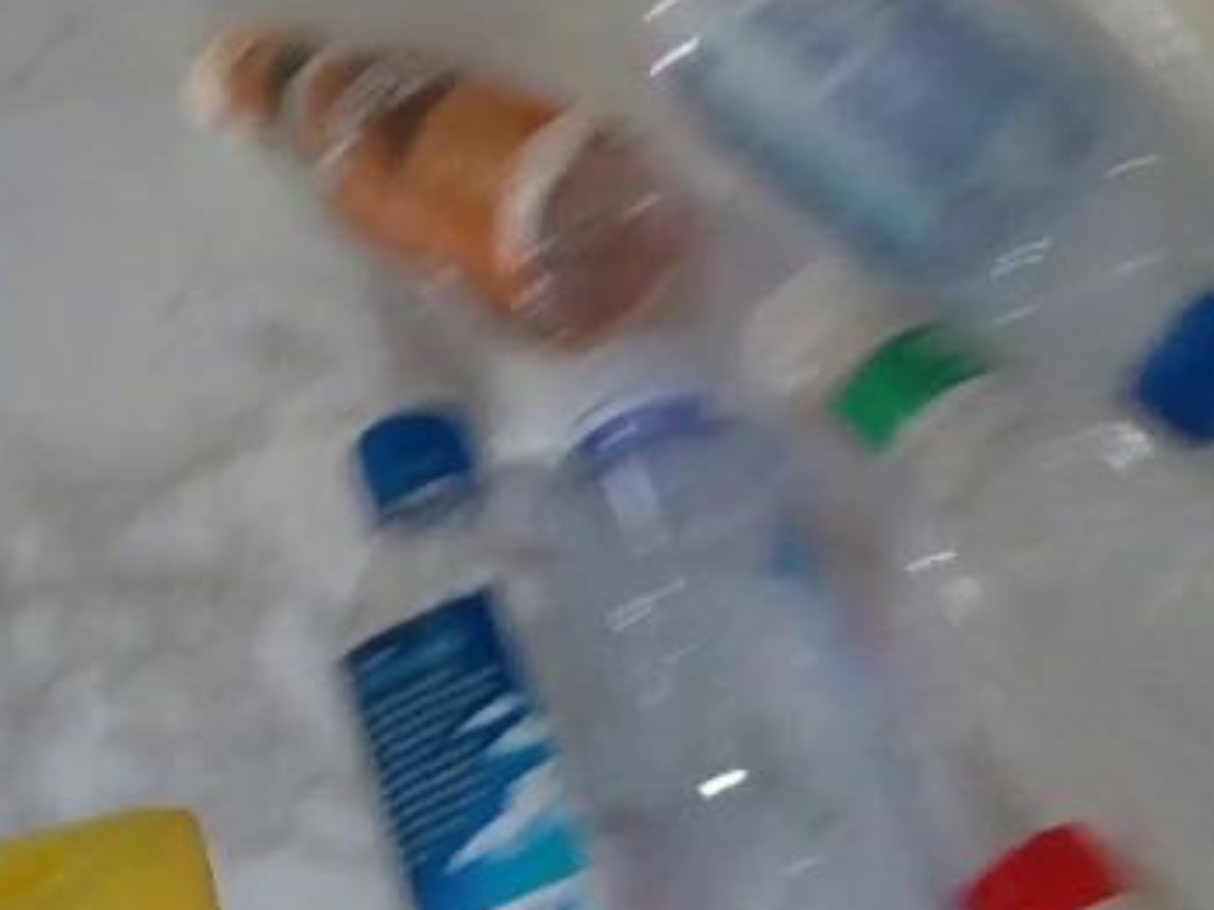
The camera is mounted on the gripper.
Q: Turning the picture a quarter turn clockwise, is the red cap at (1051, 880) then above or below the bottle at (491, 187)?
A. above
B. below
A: B
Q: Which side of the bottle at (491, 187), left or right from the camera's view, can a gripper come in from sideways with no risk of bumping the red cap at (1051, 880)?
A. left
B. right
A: A
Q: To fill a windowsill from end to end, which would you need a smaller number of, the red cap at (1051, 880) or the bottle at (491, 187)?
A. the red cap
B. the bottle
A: B
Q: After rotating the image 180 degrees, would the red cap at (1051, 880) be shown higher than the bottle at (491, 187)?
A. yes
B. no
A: A
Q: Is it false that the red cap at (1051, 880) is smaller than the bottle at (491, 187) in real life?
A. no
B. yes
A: A
